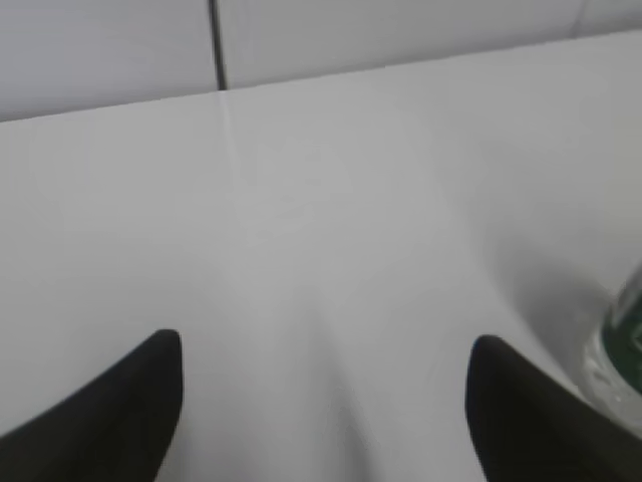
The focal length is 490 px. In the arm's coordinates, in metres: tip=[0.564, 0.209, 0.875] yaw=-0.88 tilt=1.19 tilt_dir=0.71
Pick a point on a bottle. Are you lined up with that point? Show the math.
Bottle: pixel (620, 342)
Where the gripper would land if it went straight down: below the picture
Error right in the picture ≈ 0.121 m
Error up in the picture ≈ 0.053 m
Picture right, in the arm's axes = (cos(yaw), sin(yaw)) = (cos(-0.88), sin(-0.88)) = (0.637, -0.771)
Picture up, in the arm's axes = (-sin(yaw), cos(yaw)) = (0.771, 0.637)
Move = error right * picture right + error up * picture up = 0.121 * (0.637, -0.771) + 0.053 * (0.771, 0.637) = (0.118, -0.060) m
New position = tip + move = (0.564, 0.209) + (0.118, -0.060) = (0.682, 0.149) m
Length of the move = sqrt(0.118^2 + (-0.060)^2) = 0.132 m
Lined up (within 0.02 m)? 0.132 >= 0.02, so no
